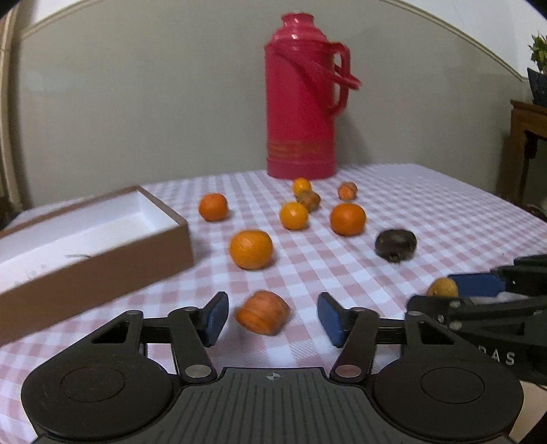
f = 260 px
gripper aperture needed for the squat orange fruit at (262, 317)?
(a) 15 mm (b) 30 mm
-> b
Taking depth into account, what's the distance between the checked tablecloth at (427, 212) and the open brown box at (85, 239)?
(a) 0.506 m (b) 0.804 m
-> a
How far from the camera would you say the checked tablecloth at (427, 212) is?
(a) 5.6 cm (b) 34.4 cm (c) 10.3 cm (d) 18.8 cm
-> b
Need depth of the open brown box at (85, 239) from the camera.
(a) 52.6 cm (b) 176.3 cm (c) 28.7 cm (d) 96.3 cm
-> c
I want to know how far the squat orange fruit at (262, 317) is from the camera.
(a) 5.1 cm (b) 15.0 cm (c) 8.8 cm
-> b
